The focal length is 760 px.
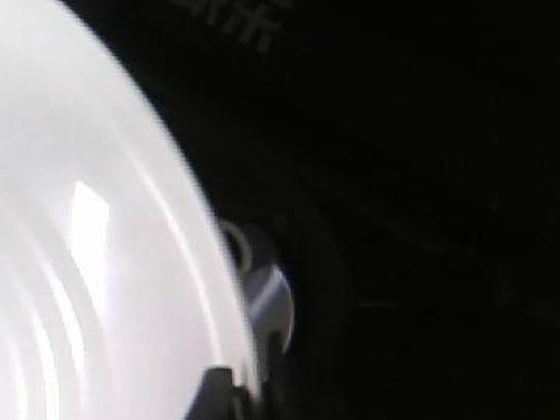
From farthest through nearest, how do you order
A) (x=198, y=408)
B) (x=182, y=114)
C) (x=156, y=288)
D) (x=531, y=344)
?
1. (x=182, y=114)
2. (x=531, y=344)
3. (x=156, y=288)
4. (x=198, y=408)

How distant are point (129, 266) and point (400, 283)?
77 millimetres

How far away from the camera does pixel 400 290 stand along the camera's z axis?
180 millimetres

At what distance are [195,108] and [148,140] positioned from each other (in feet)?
0.245

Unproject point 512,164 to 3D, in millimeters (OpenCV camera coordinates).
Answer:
(53, -10, 178)

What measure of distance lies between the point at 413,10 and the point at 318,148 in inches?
1.56

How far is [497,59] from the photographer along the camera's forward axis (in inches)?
7.10

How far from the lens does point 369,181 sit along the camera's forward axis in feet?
0.601

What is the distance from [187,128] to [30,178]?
70mm

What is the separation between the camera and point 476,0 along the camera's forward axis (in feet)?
0.597

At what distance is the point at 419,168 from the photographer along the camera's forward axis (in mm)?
182

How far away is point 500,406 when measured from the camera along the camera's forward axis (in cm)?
17.4

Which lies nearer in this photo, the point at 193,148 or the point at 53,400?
the point at 53,400

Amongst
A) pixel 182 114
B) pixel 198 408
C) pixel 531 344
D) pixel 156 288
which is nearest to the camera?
pixel 198 408

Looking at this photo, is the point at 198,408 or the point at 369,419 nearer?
the point at 198,408

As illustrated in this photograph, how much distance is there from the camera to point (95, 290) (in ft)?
0.417

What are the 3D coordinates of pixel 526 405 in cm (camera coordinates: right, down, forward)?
(5.4, 4.3, 17.3)

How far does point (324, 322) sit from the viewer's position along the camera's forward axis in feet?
0.598

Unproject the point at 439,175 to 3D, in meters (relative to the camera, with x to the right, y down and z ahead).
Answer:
(0.037, -0.008, 0.181)

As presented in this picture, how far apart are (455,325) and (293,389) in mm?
96

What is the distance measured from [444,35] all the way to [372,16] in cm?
1.8

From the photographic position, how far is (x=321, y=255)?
0.602 ft

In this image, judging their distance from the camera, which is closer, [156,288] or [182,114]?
[156,288]
